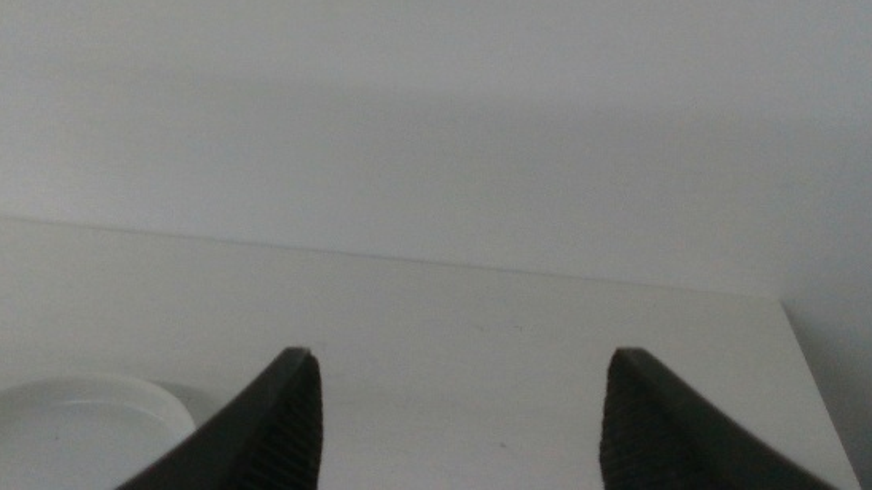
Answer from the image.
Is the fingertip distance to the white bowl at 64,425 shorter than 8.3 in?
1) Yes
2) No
2
